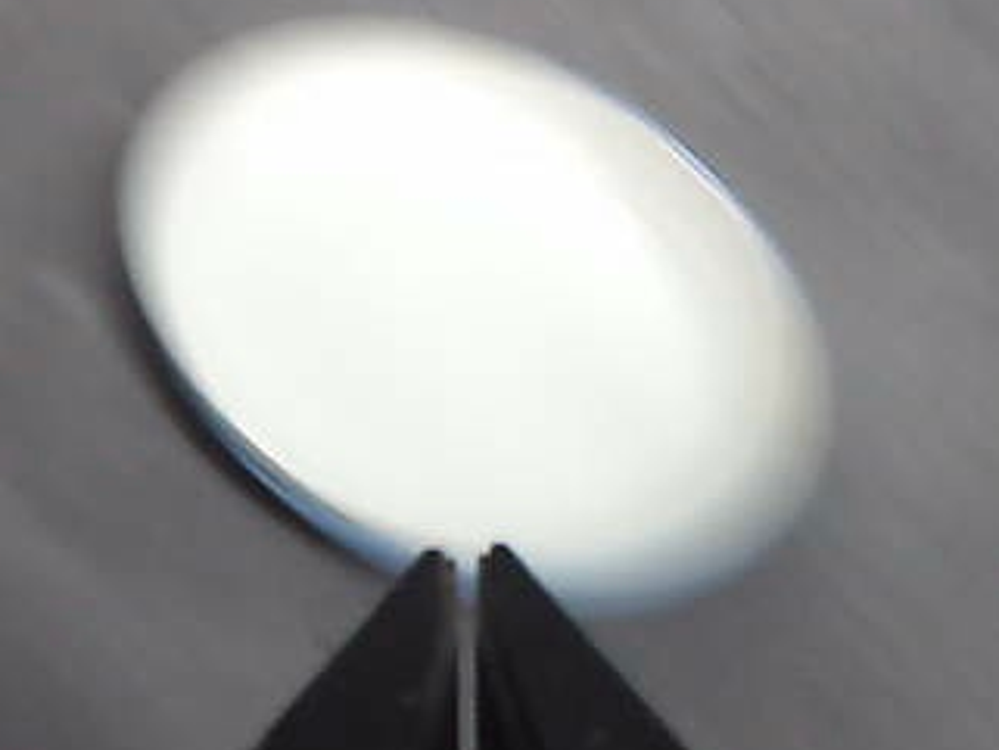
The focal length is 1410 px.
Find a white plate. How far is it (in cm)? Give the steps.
Position in the image: (440, 281)
Opposite edges: (152, 102), (782, 522)
Span in pixels = √((782 - 152)² + (522 - 102)²) = 757 px
Real span ≈ 24.7 cm
Depth = focal length · real span / span in pixels = 1410 · 24.7 / 757 = 46.0 cm
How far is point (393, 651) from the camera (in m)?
0.101
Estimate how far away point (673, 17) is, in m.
0.572
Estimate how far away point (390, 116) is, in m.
0.489
